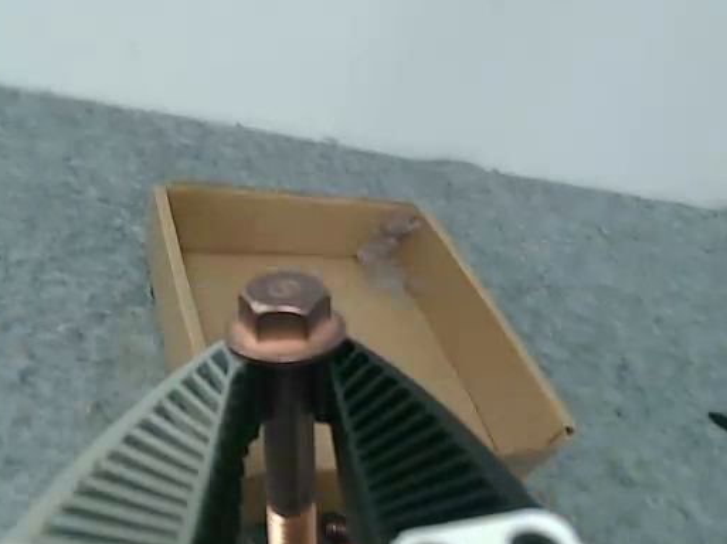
The copper-coloured bolt located at x=286, y=312 or the spot at pixel x=106, y=526, which one's closer? Answer in JSON.

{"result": "spot at pixel x=106, y=526"}

Work out how far the spot at pixel x=124, y=523 is from the copper-coloured bolt located at x=286, y=312. (in inches) Answer in JSON.

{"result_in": 1.6}

I'm trying to figure out how much farther back the spot at pixel x=224, y=139 is than the spot at pixel x=209, y=367. Any idea? (in inches) Answer in JSON.

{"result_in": 16.3}

Can you tell me whether the spot at pixel x=593, y=64 or the spot at pixel x=175, y=241 is closer to the camera? Answer in JSON.

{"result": "spot at pixel x=175, y=241"}

I need the actual distance from the spot at pixel x=224, y=139 to the spot at pixel x=209, y=367, not the on-screen one. (in inches) Answer in JSON.

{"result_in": 17.4}

How far is the spot at pixel x=124, y=523 from me, looking through this camera? (in inches) Answer in JSON.

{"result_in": 3.1}

What depth would a depth sensor at the camera report for the spot at pixel x=474, y=48? (in inches) Answer in JSON.

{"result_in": 22.0}

Using depth, how far is the spot at pixel x=474, y=48 from the spot at pixel x=175, y=241? (in inches) Answer in JSON.

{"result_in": 13.8}

